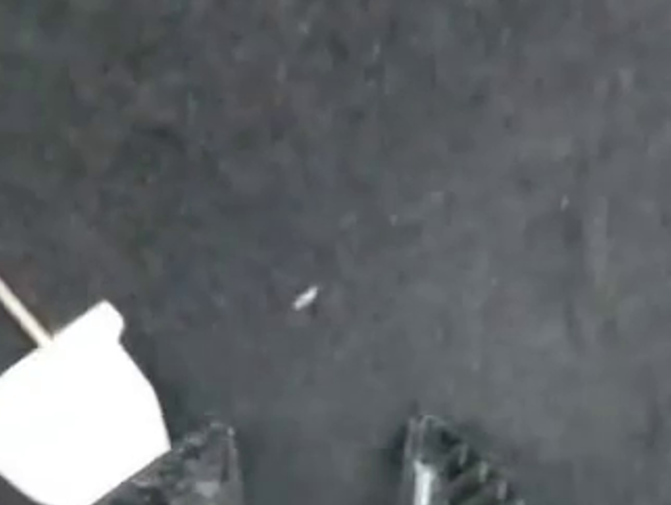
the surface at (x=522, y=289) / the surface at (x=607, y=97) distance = 1.0 in
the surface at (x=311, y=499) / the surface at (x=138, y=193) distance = 1.8 in
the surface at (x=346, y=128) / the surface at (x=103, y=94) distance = 1.1 in
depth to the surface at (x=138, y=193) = 4.4 in
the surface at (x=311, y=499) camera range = 4.8 in
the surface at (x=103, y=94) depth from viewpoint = 4.3 in
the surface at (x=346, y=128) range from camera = 4.4 in
